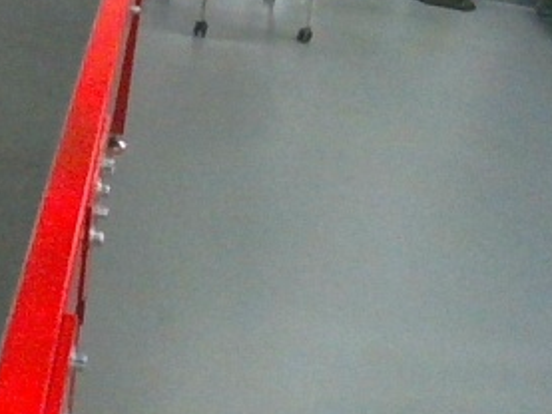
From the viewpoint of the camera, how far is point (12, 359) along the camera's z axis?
434mm

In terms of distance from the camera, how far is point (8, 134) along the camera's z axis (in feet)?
2.155

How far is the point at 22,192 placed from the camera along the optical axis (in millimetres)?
590

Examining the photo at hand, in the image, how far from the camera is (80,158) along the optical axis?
650 millimetres

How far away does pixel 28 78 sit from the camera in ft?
2.463

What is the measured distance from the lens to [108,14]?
36.18 inches

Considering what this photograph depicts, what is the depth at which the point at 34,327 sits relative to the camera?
463 millimetres

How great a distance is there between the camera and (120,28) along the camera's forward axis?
2.880 ft

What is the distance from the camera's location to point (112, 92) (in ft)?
2.559
